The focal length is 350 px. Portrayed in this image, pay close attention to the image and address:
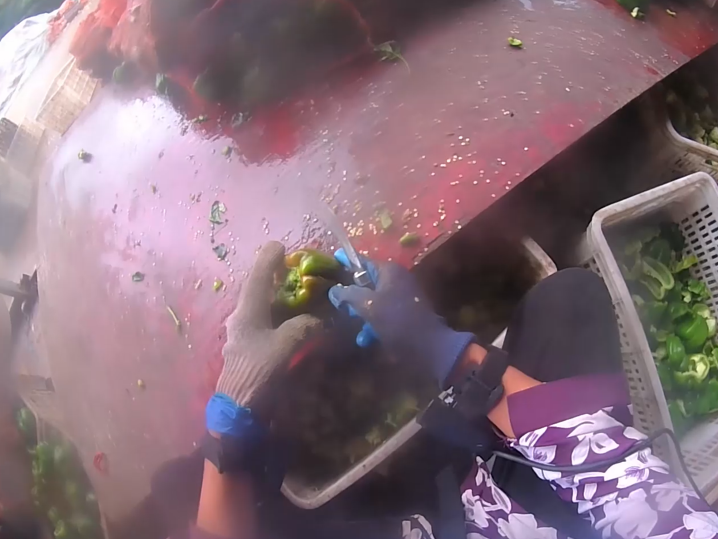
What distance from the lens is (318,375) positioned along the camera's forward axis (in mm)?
564

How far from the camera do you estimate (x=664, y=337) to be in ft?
1.516

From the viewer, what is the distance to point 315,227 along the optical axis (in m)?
0.453

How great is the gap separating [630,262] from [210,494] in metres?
0.710

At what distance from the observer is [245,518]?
10.14 inches

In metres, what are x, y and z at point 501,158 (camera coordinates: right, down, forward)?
(0.178, -0.148, 0.413)

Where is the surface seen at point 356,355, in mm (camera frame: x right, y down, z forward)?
(-5, 130, 524)

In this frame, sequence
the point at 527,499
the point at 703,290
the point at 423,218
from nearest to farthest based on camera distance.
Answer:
the point at 527,499 → the point at 423,218 → the point at 703,290

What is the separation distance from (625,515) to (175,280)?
24.02 inches

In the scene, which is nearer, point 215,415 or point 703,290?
point 215,415

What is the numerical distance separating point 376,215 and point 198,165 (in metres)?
0.346

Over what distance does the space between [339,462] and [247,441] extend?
1.009 ft

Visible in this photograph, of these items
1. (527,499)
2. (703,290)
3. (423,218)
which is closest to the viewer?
(527,499)

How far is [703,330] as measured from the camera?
43.4 cm

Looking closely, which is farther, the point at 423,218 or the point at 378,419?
the point at 378,419

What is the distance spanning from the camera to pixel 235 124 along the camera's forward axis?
0.562m

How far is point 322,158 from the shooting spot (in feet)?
1.598

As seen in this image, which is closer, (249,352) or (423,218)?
(249,352)

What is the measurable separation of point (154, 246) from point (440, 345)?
19.62 inches

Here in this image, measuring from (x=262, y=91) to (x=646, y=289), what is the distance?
2.590 feet

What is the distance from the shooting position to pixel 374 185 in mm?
452

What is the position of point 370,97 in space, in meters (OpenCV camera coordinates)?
(0.010, -0.270, 0.504)

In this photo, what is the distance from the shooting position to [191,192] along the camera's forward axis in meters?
0.538
